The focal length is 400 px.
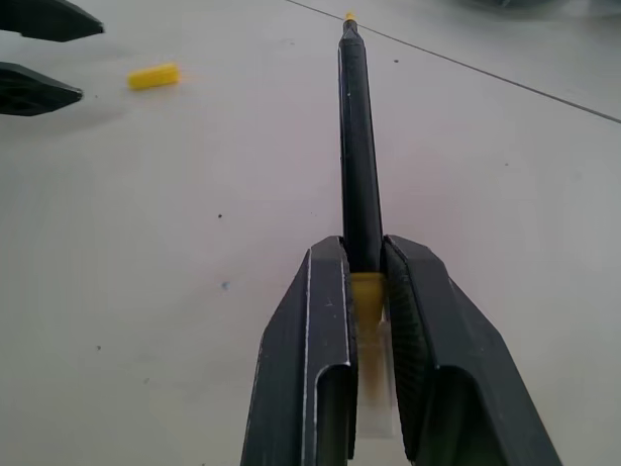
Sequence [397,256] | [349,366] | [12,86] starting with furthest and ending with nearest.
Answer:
[12,86], [397,256], [349,366]

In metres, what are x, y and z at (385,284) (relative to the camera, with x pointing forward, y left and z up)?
(0.090, -0.017, -0.012)

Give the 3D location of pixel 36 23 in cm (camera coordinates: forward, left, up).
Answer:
(25.6, 18.0, 13.7)

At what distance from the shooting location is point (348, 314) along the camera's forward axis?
6.6 cm

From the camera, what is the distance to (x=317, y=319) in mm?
65

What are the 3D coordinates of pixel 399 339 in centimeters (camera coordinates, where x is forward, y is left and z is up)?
(7.5, -1.7, -2.0)

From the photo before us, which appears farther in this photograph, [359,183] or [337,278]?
[359,183]

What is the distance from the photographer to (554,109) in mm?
244

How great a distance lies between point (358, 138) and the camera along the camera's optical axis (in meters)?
0.106

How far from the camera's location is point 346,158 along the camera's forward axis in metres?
0.105

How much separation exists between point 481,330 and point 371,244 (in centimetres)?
3.6

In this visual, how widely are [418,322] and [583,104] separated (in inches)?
9.97

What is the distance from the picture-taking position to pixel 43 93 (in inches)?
9.23

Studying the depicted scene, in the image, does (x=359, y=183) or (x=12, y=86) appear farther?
(x=12, y=86)

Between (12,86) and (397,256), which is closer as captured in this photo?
(397,256)

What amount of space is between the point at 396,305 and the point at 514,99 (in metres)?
0.230

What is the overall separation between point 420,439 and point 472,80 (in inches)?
10.22

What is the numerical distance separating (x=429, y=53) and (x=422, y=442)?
0.287 m

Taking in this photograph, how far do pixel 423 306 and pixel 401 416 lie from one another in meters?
0.022

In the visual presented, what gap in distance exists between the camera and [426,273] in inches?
2.89

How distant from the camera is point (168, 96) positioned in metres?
0.279

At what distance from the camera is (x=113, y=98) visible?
27.9cm

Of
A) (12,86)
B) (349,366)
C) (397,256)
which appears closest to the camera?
(349,366)
